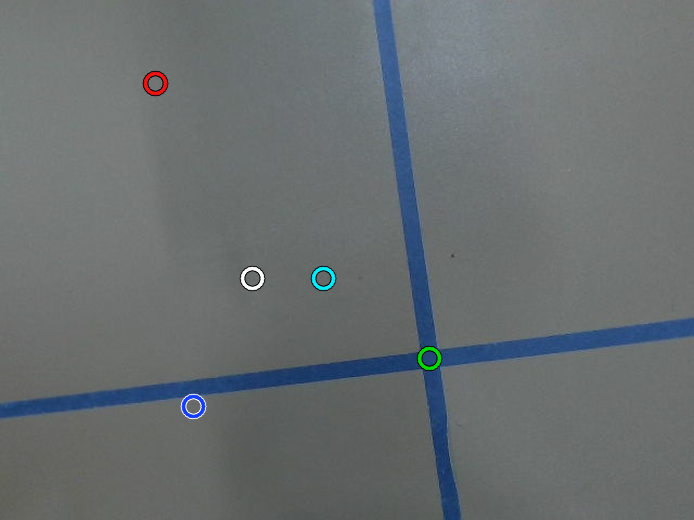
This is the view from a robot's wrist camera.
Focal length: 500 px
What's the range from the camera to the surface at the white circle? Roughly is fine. 307 millimetres
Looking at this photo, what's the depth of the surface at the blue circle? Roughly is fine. 308 millimetres
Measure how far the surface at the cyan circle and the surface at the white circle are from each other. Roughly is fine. 44 millimetres
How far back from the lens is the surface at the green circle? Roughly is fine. 292 millimetres
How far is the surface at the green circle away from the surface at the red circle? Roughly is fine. 241 millimetres
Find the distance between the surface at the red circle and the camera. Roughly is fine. 319 millimetres
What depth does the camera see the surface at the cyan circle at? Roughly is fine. 301 millimetres
